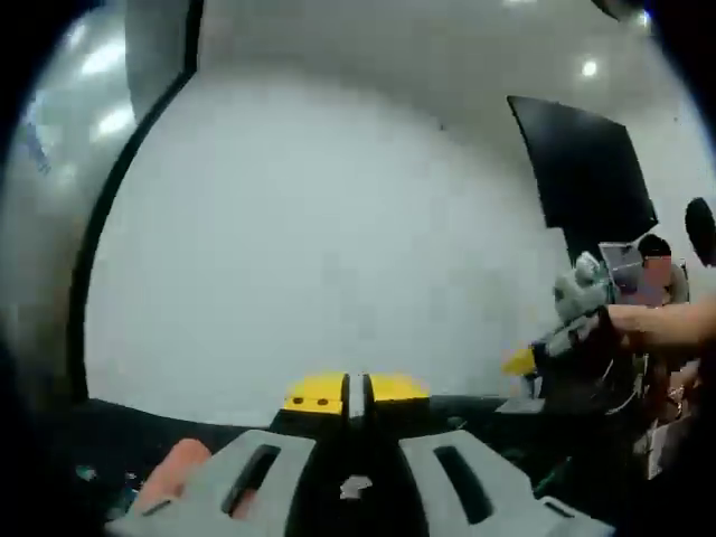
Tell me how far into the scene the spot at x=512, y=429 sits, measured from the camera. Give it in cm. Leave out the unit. 29.1
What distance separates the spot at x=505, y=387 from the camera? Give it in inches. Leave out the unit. 37.6
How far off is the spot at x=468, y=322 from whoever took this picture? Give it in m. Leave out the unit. 0.944
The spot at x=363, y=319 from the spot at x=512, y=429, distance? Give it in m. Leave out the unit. 0.540
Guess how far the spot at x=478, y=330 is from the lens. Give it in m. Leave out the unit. 0.963
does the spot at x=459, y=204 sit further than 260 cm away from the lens no
